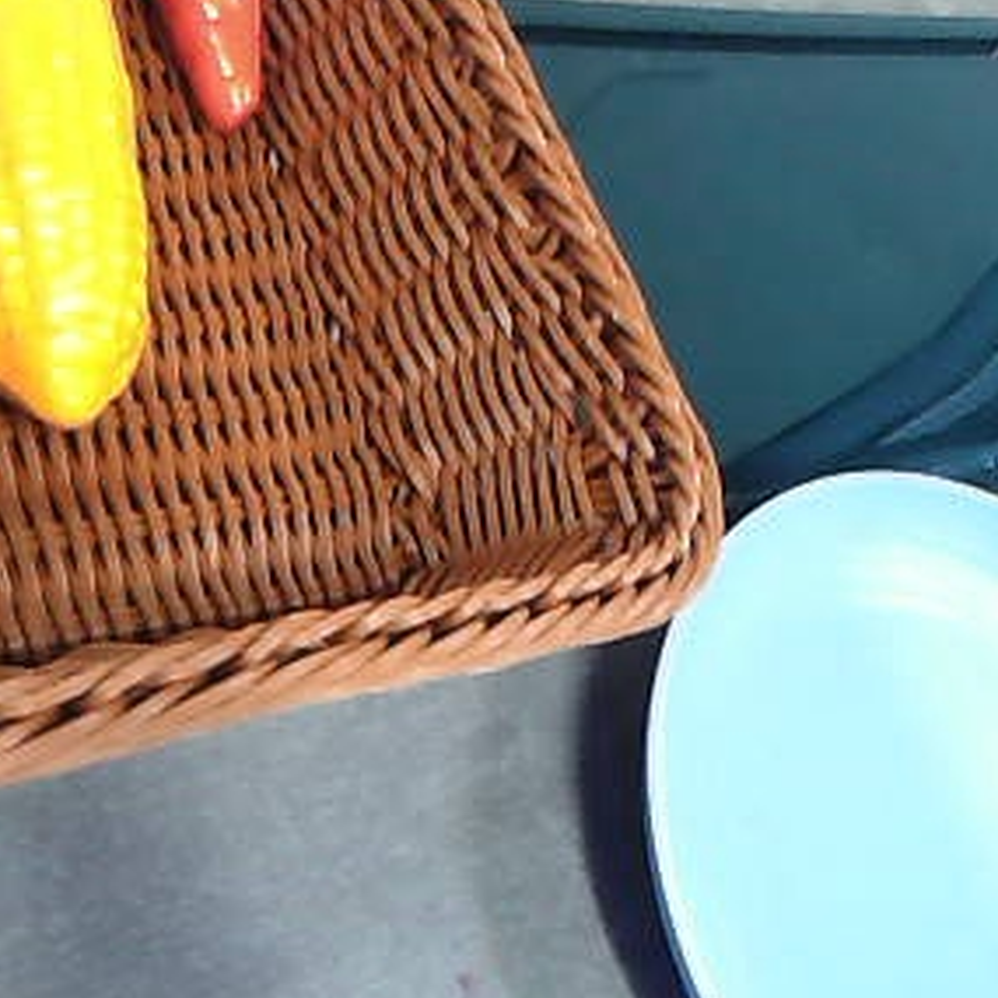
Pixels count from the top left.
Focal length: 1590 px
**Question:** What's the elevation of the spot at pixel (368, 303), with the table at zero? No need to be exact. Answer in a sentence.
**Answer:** It's 2 centimetres up.

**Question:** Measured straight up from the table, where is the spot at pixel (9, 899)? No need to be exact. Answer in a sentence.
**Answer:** Its height is 0 centimetres.

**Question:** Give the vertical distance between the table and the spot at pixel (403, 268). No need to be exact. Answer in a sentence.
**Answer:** Its height is 3 centimetres.

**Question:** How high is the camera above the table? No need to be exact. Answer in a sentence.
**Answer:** The camera is at 28 centimetres.

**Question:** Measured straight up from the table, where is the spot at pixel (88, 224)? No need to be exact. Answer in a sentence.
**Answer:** It's 5 centimetres up.

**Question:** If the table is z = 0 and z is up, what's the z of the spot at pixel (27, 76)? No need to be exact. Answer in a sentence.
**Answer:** It's 5 centimetres up.

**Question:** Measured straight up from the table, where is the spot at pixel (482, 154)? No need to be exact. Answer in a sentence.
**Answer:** It's 5 centimetres up.

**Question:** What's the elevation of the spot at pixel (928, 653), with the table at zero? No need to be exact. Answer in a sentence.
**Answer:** Its height is 0 centimetres.

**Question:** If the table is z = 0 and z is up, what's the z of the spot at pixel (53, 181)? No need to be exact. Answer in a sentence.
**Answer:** It's 5 centimetres up.

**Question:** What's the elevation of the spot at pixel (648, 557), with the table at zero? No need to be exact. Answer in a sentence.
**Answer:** Its height is 6 centimetres.

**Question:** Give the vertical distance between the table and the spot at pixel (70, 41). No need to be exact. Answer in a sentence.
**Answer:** It's 6 centimetres up.

